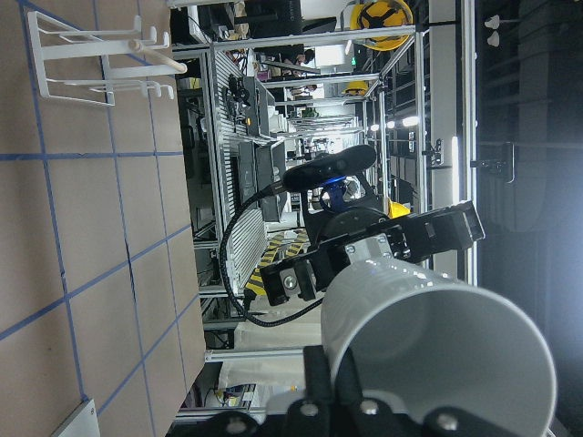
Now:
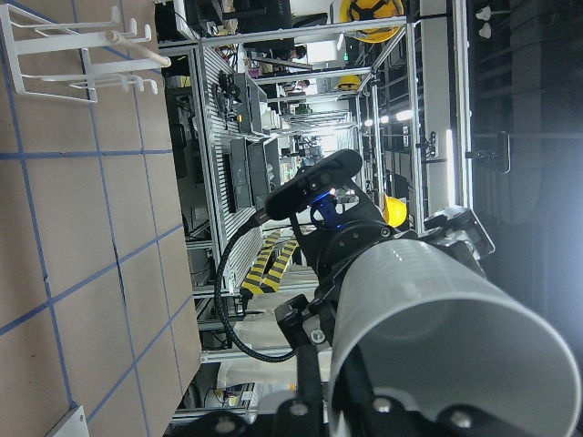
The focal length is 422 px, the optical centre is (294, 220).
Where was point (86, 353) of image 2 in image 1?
[98, 348]
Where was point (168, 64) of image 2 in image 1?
[185, 70]
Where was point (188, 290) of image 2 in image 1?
[194, 289]
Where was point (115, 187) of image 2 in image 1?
[128, 187]
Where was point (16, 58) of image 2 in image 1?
[42, 63]
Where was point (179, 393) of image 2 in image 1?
[184, 392]
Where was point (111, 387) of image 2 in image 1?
[120, 382]
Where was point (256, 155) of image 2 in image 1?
[263, 158]
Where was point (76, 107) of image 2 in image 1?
[95, 110]
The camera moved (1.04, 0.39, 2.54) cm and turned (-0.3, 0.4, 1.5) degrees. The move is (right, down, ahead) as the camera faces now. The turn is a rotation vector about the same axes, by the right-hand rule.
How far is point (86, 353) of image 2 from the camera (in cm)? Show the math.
Match in image 1: (98, 348)
Lens distortion: small
Without the rotation = (98, 348) rotated by (0.3, -0.4, -1.5) degrees = (98, 351)
Shift in x = 98 - 86 = 12 px
Pixels from centre = 98 - 294 = -196 px
Depth = (focal length * move right - pixels from centre * move ahead) / shift = (422 * 1.04 - (-196) * 2.54) / 12 = (438.88 - (-497.84)) / 12 = 936.72 / 12 = 78.1 cm
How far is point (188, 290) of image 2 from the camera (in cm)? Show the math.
Match in image 1: (194, 289)
Lens distortion: small
Without the rotation = (194, 289) rotated by (0.3, -0.4, -1.5) degrees = (193, 289)
Shift in x = 193 - 188 = 5 px, too small to triangulate
Depth by eye ~ 139.3 cm
